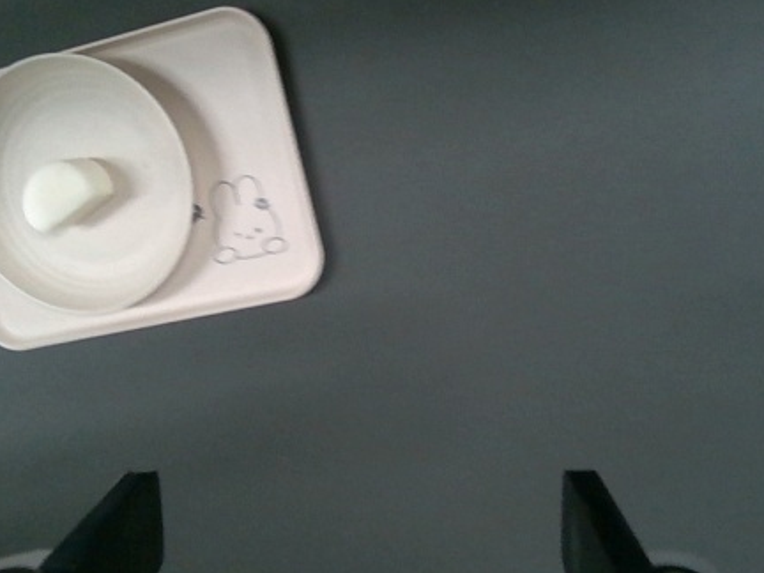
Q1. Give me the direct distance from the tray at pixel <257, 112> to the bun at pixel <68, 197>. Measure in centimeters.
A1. ~14.9 cm

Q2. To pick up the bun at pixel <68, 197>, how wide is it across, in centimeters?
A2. ~4.3 cm

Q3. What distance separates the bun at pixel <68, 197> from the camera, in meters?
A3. ~0.492 m

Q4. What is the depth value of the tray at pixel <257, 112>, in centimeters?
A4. ~50.2 cm

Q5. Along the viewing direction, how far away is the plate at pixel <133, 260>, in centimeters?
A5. ~53.9 cm

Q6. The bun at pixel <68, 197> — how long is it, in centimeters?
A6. ~6.5 cm

